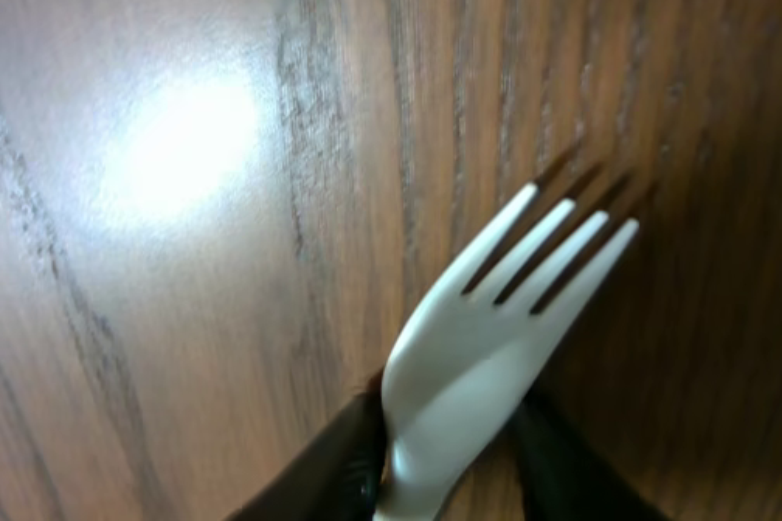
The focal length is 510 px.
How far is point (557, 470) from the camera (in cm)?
6.5
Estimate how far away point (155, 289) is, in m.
0.09
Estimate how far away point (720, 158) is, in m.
0.08
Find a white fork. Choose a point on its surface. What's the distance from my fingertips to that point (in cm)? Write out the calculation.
Where the fingertips would meet: pixel (439, 421), depth: about 9.5 cm
White fork: pixel (474, 349), depth: about 8.4 cm
Forward = object depth - fingertip depth = 8.4 - 9.5 = -1.1 cm
Right of the fingertips: about 0.6 cm
Down from the fingertips: about -1.6 cm
Distance = sqrt(forward^2 + right^2 + down^2) = sqrt((-1.1)^2 + 0.6^2 + (-1.6)^2) = 2.0 cm
